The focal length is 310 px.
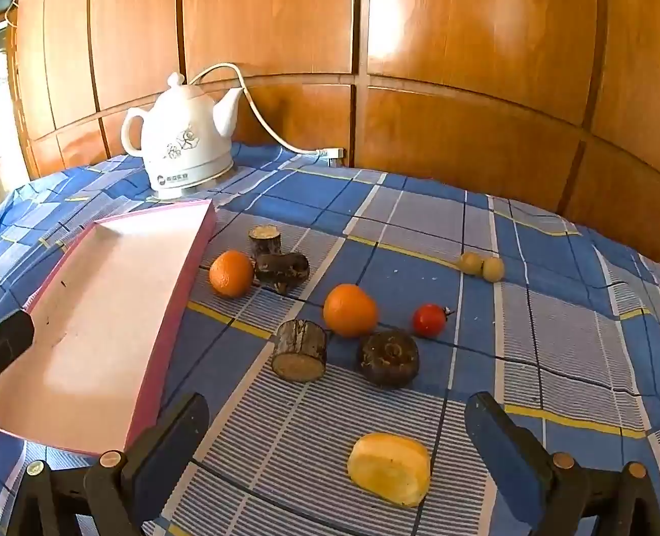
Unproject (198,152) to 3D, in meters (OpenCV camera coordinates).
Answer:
(-0.196, -0.177, 0.418)

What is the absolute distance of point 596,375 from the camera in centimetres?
19.3

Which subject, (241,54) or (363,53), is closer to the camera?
(363,53)

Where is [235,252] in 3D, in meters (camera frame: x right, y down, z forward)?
(-0.079, -0.014, 0.256)

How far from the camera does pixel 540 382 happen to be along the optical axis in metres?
0.20

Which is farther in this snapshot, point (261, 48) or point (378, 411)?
point (261, 48)

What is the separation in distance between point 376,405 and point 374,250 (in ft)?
0.58

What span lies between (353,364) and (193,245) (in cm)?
18.2

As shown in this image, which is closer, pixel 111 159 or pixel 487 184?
pixel 487 184

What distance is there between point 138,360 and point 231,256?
11.5 centimetres

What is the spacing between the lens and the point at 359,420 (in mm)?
178

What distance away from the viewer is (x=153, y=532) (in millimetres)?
109

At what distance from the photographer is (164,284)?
0.891 feet

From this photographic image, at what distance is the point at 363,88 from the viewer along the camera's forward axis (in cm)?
46.4

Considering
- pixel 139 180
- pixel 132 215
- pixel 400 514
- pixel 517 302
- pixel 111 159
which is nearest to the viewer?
pixel 400 514

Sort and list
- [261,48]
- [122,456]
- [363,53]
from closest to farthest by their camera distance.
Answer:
1. [122,456]
2. [363,53]
3. [261,48]

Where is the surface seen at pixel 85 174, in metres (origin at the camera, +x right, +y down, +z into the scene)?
(-0.673, -0.281, 0.639)

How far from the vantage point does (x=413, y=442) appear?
0.476 ft

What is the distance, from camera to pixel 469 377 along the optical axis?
203mm

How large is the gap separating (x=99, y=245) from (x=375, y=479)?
0.42 meters

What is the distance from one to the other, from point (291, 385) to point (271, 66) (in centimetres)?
53.5

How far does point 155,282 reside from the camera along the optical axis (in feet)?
0.90

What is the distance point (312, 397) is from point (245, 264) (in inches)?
4.81
